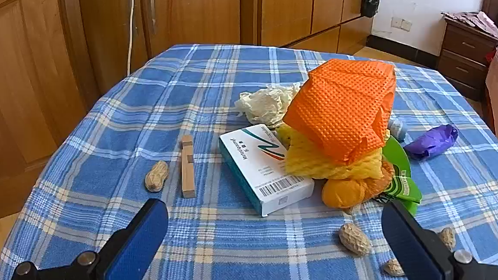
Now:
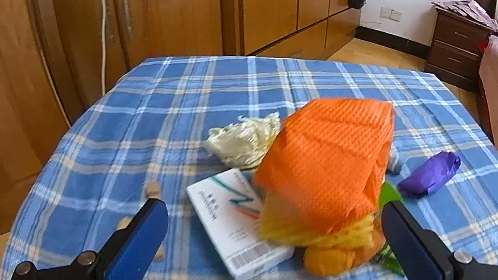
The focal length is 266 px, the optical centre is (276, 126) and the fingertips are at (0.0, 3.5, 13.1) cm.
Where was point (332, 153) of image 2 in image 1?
[347, 94]
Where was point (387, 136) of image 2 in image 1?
[391, 88]
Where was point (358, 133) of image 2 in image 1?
[367, 81]
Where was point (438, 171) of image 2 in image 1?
[437, 139]
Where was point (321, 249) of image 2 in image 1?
[337, 181]
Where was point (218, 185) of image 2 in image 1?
[247, 135]
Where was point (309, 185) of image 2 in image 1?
[329, 116]
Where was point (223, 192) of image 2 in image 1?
[252, 139]
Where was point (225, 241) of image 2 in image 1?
[254, 175]
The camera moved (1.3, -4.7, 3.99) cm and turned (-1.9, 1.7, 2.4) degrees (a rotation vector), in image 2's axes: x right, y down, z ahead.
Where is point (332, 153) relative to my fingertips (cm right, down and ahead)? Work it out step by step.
Match in image 1: (347, 94)
Lens distortion: small
Without the rotation = (347, 94) rotated by (1.9, -1.7, -2.4) degrees = (337, 83)
Disparity in y = 83 - 153 = -70 px
Pixels from centre = 83 - 126 = -43 px
Depth = (focal length × move down - pixels from centre × move ahead) / disparity = (266 × (-4.7) - (-43) × 3.99) / (-70) = (-1250.2 - (-171.57)) / (-70) = -1078.63 / (-70) = 15.4 cm
Right of the camera = (x - centre x) × depth / focal length = (332 - 276) × 15.4 / 266 = 3.2 cm
Down from the camera = (y - centre y) × depth / focal length = (153 - 126) × 15.4 / 266 = 1.6 cm
Offset = (right, down, depth) - fingertips = (3.2, 1.6, 15.4) - (0.0, 3.5, 13.1) = (3.2, -1.9, 2.3) cm
Between the fingers? no
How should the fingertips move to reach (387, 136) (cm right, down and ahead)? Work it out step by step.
Match in image 1: (391, 88)
Lens distortion: too large to triangulate
Estimated depth ≈ 15.8 cm
Right of the camera ≈ 7.1 cm
Down from the camera ≈ 0.7 cm
Offset = (right, down, depth) - fingertips = (7.1, 0.7, 15.8) - (0.0, 3.5, 13.1) = (7.1, -2.8, 2.7) cm
Between the fingers? no
